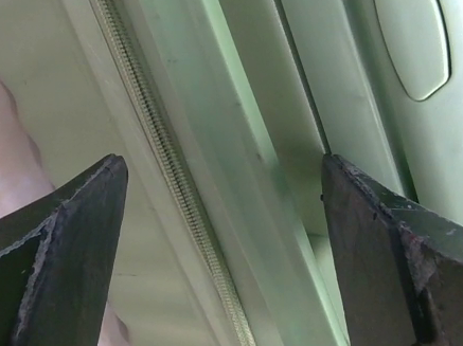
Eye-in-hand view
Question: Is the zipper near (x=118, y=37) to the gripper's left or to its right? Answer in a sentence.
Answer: The lateral correction needed for the zipper near (x=118, y=37) is to the left.

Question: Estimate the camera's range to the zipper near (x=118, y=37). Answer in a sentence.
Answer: Measured from the camera, the zipper near (x=118, y=37) is 5.8 inches away.

